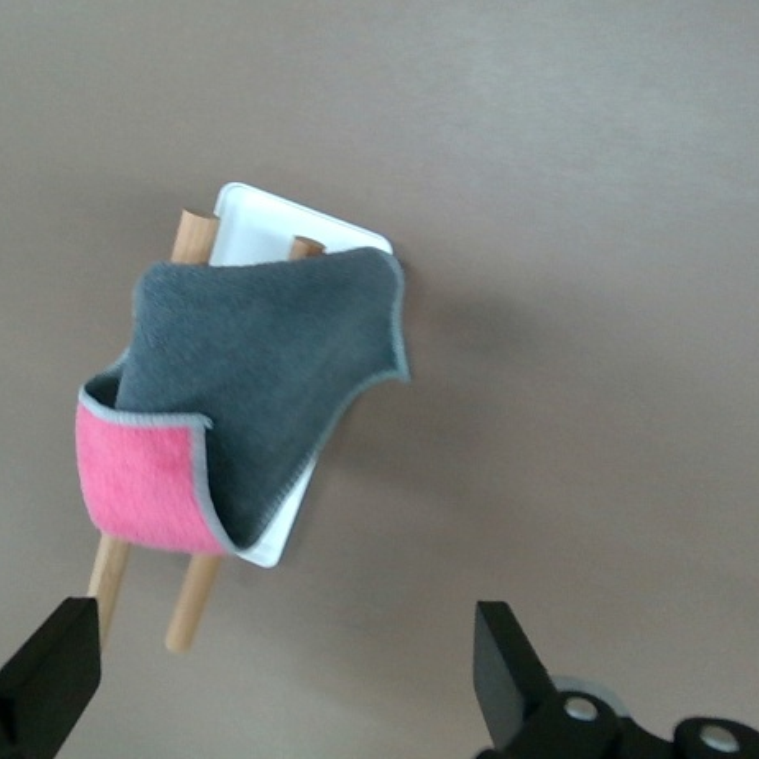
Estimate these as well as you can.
The end effector points straight at the white tray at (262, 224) after shifting 1.2 in to the left and 5.1 in up.
Measured along the approach axis, the fingertips are short of the white tray by 8.6 in.
